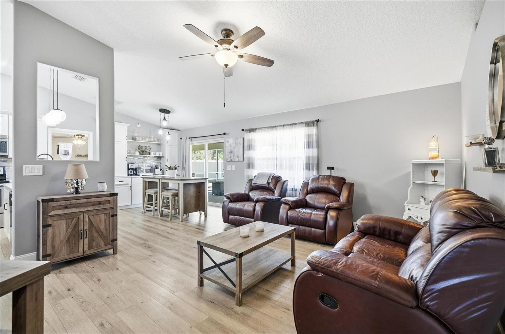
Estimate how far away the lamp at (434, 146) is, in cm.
344.0
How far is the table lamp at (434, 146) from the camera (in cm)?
344.0
